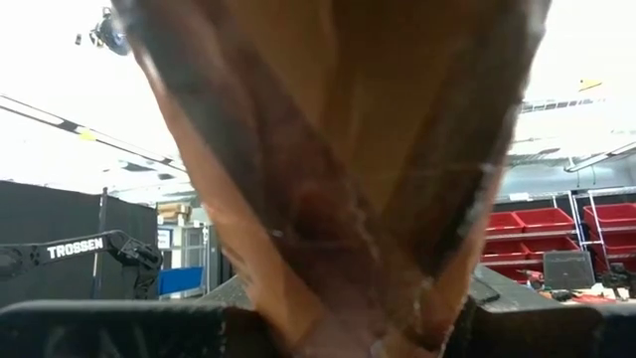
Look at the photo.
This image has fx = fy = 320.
- the cereal box at (342, 297) depth (from camera): 6 cm
- point (589, 174) depth (from camera): 400 cm
- point (330, 195) depth (from camera): 5 cm
- point (241, 155) depth (from camera): 5 cm
